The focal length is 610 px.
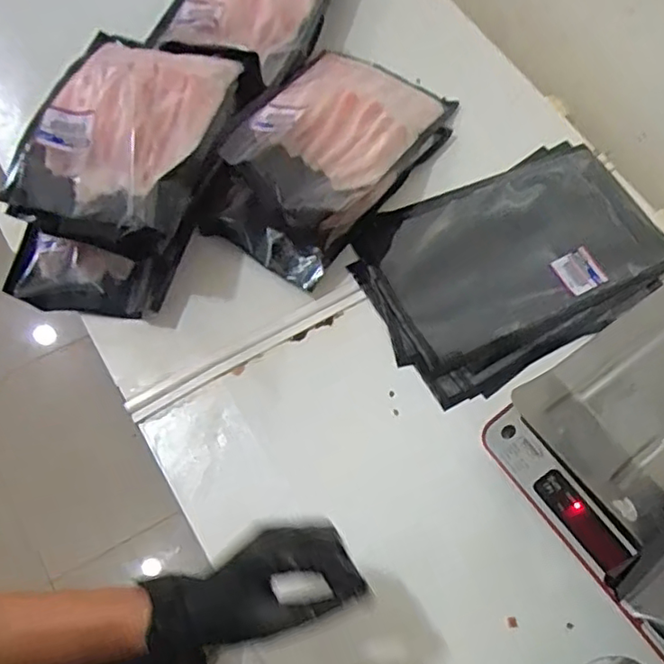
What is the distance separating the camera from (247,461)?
602 millimetres

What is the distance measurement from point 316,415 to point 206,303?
0.180m

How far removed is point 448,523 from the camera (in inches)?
23.06

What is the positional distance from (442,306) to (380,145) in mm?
201

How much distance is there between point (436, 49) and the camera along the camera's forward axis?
0.940 meters

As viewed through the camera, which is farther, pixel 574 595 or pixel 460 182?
pixel 460 182

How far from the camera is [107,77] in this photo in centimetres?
68.9

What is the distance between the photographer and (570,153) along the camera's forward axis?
0.791 meters

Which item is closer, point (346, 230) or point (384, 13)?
point (346, 230)

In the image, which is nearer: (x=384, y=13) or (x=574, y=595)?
(x=574, y=595)

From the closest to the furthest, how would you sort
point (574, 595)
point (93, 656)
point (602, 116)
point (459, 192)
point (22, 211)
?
point (93, 656)
point (574, 595)
point (22, 211)
point (459, 192)
point (602, 116)

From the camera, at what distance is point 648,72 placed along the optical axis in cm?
80.6

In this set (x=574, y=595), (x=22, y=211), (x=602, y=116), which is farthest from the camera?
(x=602, y=116)

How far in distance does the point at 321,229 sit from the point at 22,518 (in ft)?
6.367

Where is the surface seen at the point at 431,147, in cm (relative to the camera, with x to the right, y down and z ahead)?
(12.3, -22.6, 77.4)

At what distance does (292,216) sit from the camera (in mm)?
685

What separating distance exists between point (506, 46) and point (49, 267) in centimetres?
74.2

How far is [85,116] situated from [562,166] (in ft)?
1.837

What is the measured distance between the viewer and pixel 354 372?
2.096 feet

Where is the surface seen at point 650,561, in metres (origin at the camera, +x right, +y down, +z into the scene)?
(0.218, 0.157, 0.398)

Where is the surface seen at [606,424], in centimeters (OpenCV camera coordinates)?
(23.3, 7.9, 50.4)

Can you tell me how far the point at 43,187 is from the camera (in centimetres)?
63.2

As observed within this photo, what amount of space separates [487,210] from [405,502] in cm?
37.4
